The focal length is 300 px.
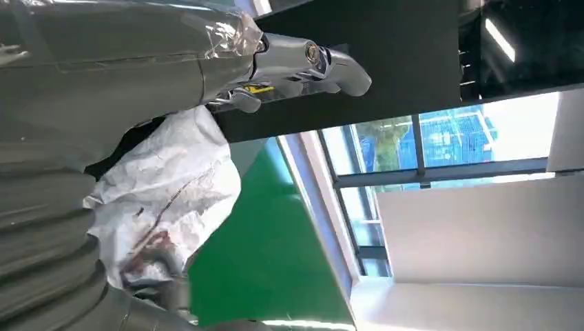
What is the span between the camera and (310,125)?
365 mm

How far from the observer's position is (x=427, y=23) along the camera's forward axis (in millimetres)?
261

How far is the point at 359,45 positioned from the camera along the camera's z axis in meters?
0.290

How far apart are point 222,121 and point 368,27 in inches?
8.80

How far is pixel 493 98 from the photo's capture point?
11.48 inches

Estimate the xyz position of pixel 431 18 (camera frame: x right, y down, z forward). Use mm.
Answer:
(119, -131, 258)

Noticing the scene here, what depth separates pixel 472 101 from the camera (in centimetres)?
28.9

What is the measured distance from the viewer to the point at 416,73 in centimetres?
28.9

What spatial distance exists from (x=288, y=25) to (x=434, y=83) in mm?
158

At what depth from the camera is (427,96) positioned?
0.298 meters

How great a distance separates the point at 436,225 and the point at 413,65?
9.130ft

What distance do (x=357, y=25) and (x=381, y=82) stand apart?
0.061m

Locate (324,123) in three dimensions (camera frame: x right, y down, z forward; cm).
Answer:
(3.4, -5.3, 35.6)

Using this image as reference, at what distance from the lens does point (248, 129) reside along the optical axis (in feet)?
1.315

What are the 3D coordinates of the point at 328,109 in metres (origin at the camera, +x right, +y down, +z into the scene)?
(0.037, -0.066, 0.343)

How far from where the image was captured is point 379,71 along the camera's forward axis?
0.299m

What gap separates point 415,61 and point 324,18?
0.321 feet
